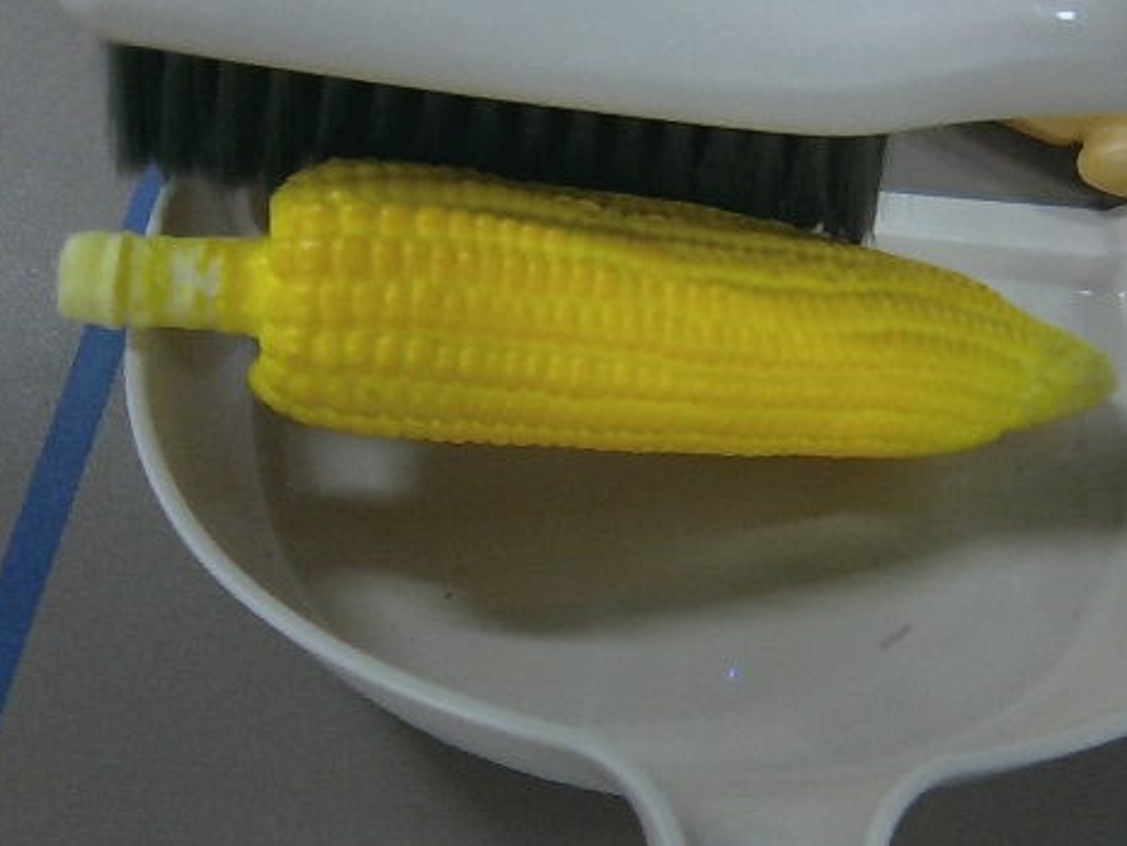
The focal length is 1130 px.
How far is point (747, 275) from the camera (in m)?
0.20
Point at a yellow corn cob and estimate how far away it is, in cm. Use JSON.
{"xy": [420, 301], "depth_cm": 17.8}
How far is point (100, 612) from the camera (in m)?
0.24
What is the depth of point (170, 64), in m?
0.18
